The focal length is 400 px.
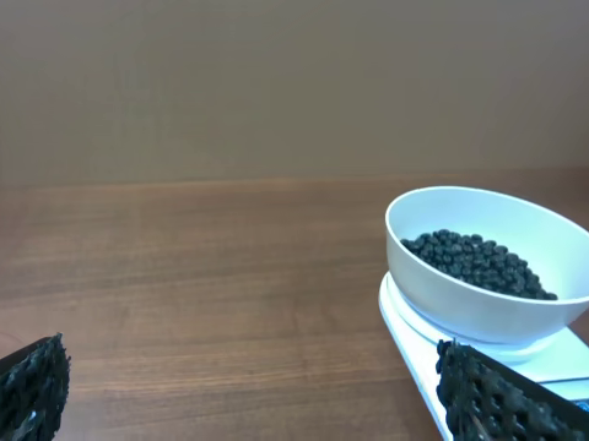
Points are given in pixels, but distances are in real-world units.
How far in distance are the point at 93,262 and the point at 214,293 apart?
149mm

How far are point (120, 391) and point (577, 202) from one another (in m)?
0.67

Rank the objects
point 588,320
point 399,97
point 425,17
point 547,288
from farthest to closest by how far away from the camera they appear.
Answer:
point 399,97 > point 425,17 > point 588,320 > point 547,288

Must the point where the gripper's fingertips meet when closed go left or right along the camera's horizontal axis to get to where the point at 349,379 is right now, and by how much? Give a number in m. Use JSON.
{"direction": "right", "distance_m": 0.053}

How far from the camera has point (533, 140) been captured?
2.291 ft

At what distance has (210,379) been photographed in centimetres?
31.9

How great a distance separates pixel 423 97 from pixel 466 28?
0.10 metres

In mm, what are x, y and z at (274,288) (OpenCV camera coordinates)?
(-22, 71, 418)

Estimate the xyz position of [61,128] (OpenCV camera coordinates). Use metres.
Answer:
(-0.336, -0.134, 0.547)

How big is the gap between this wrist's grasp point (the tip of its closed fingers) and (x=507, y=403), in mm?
51

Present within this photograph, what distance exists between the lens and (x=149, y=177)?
1.996ft

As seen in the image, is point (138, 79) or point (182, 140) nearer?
point (138, 79)

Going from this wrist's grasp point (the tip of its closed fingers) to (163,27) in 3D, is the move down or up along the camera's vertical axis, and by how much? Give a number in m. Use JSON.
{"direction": "up", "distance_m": 0.288}

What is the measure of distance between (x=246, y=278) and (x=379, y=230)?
0.20 meters

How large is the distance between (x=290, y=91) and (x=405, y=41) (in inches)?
6.90

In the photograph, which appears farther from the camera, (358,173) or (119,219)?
(358,173)

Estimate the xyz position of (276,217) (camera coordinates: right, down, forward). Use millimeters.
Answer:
(-25, -4, 540)

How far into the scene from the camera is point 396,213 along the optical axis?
1.248 ft

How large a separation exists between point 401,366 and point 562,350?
129mm

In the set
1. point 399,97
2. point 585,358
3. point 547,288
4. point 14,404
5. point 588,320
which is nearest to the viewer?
point 14,404

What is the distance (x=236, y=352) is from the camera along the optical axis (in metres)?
0.34

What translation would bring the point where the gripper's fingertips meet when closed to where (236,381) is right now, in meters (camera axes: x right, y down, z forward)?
(-0.039, 0.097, 0.225)

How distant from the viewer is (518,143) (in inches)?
27.40

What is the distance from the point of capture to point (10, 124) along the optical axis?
0.53m

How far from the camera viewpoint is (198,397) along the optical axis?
30.4cm

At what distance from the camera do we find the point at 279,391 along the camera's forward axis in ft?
1.03
